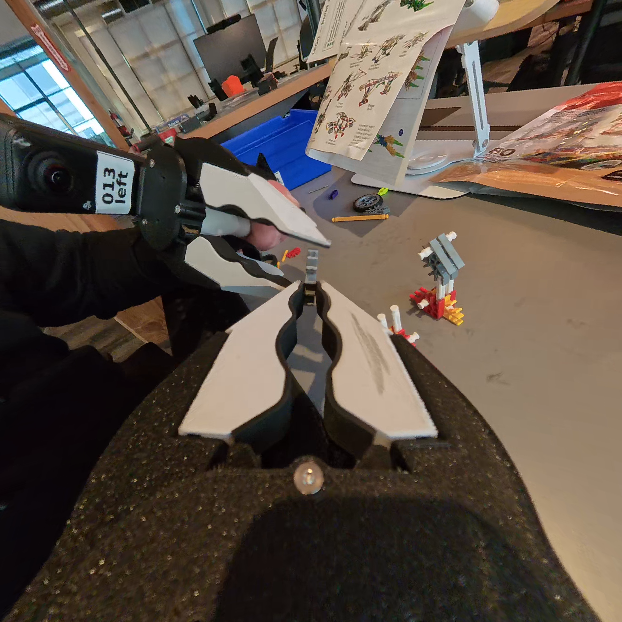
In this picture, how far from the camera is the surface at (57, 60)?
About 3334 millimetres.

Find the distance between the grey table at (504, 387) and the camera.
About 178 millimetres.

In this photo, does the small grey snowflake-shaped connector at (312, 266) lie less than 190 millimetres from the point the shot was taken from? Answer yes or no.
Yes.

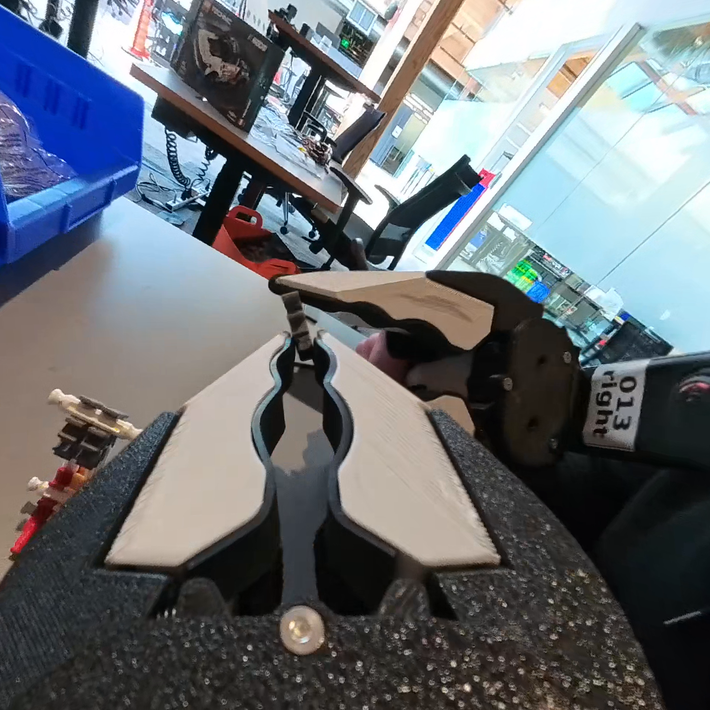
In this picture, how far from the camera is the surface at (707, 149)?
About 3274 millimetres.

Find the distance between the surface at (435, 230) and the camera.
About 5019 millimetres.

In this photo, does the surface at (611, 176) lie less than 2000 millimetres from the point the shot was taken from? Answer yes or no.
No.

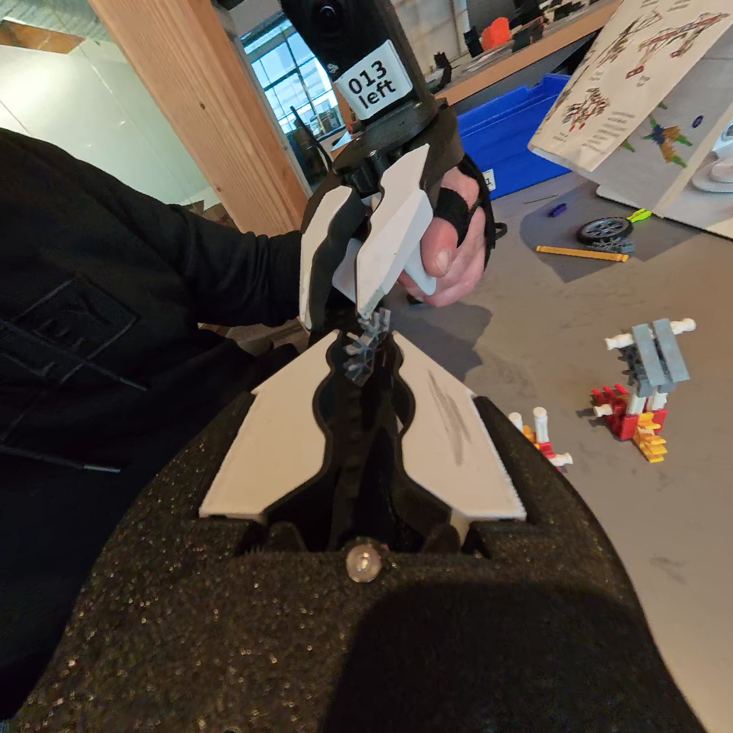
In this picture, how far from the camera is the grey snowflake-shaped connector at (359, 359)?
About 130 millimetres.

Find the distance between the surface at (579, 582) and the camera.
About 53 millimetres.

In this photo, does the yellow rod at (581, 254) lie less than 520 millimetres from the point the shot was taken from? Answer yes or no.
Yes.

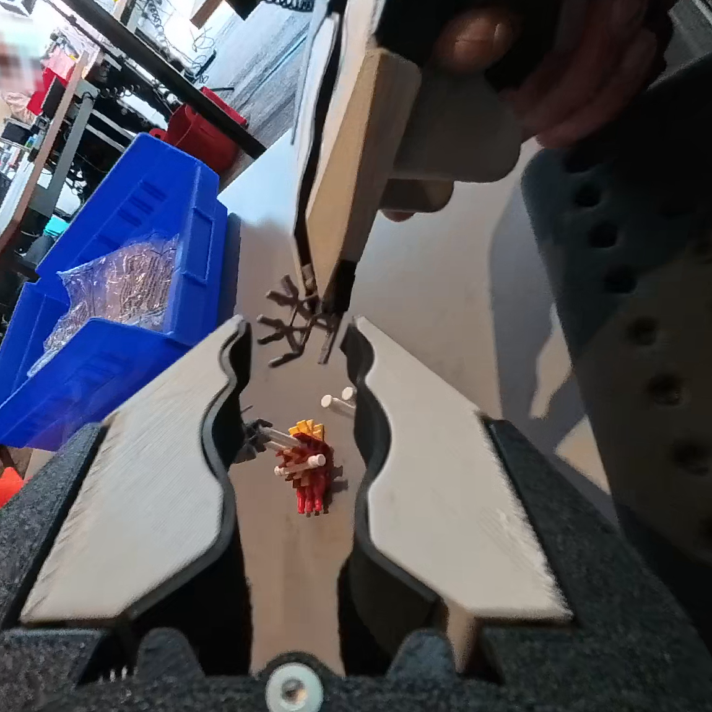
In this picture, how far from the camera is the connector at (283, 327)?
About 169 millimetres.

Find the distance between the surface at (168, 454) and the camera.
About 83 millimetres.

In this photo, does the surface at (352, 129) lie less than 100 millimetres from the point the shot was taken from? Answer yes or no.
No.

